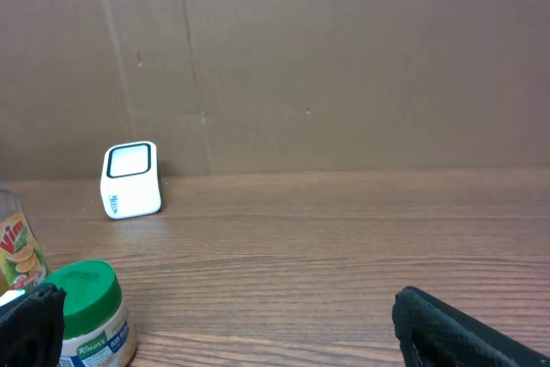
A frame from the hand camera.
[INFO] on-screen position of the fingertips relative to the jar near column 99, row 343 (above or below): above
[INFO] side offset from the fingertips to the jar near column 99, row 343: left: 4 inches
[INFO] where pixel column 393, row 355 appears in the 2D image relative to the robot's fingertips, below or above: below
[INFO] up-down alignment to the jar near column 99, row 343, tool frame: down: 6 inches
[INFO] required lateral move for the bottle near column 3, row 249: left
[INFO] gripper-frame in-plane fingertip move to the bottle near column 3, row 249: left: 9 inches and down: 5 inches
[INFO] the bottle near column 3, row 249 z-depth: 13 inches
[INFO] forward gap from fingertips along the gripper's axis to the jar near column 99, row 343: 4 inches
